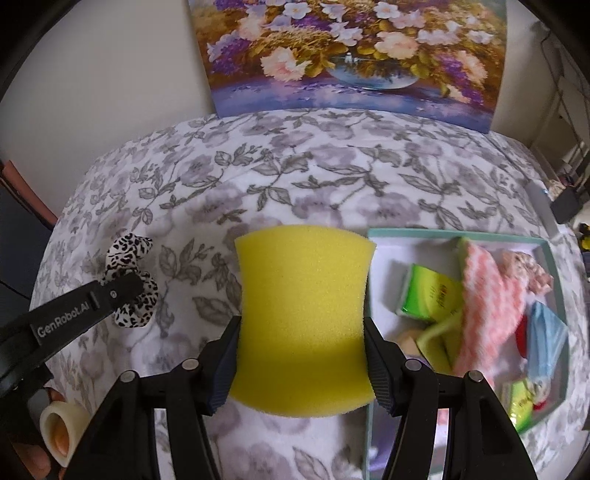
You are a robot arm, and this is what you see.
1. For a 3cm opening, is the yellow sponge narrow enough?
No
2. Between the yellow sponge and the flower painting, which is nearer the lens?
The yellow sponge
